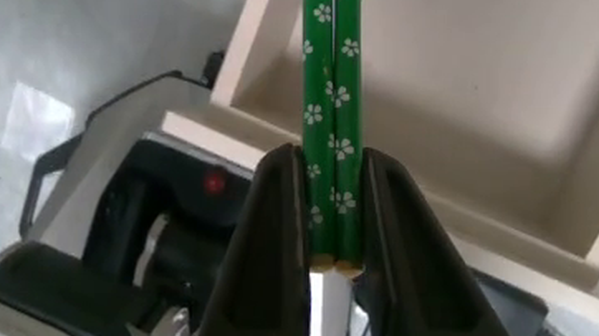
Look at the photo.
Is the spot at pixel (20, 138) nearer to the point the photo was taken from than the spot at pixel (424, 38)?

No

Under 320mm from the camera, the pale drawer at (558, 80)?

No

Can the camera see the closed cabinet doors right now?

No

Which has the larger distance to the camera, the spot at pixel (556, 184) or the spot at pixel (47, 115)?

spot at pixel (47, 115)

